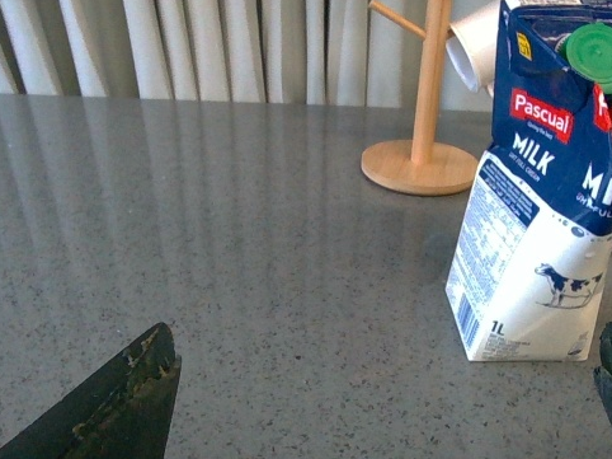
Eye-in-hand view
Q1. To stop the green cap at x=596, y=50 from being pushed sideways into the wooden mug tree at x=418, y=165, which side of the green cap at x=596, y=50 should a stopper go on, right or left, as the camera sees it?
A1. left

Q2. Viewed upside down, would the green cap at x=596, y=50 look higher in the photo than the wooden mug tree at x=418, y=165?
A2. no

Q3. If the picture were mirrored vertically, on which side of the wooden mug tree at x=418, y=165 would the green cap at x=596, y=50 show up, right or left?
A3. right

Q4. If this photo were converted to a disparity image with closer points shown lighter, which would be darker, the green cap at x=596, y=50 or the wooden mug tree at x=418, y=165?
A4. the wooden mug tree

Q5. For an observer way out past the wooden mug tree at x=418, y=165 and the green cap at x=596, y=50, facing the camera, which would be the foreground object, the wooden mug tree at x=418, y=165 or the green cap at x=596, y=50?
A5. the wooden mug tree

